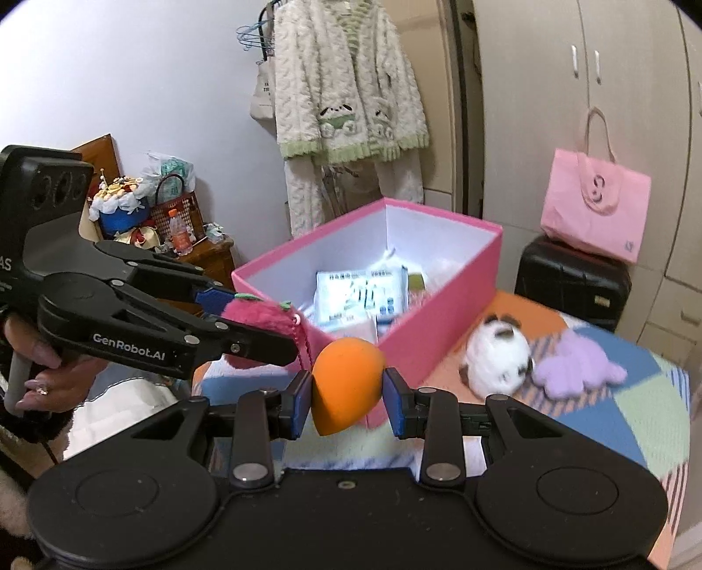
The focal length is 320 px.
Please tell me the depth of pixel x=290, y=32 as seen from the camera. In mm, please. No need to be exact.
approximately 727 millimeters

Depth-wise, pixel x=501, y=277 or pixel x=335, y=37: which comes first?
pixel x=335, y=37

Where along the depth axis is pixel x=370, y=94, counting from the camera (mm)? No need to be exact.
approximately 946 millimeters

Is pixel x=481, y=425 less than 54 millimeters out from the lens?
nope

How much further away from here is pixel x=587, y=240 than pixel x=406, y=326 (mm)? No need to be exact.
approximately 446 millimeters

What's the straight distance from pixel x=290, y=32 over to pixel x=406, y=326 (mm)? No need to be exact.
approximately 984 millimeters

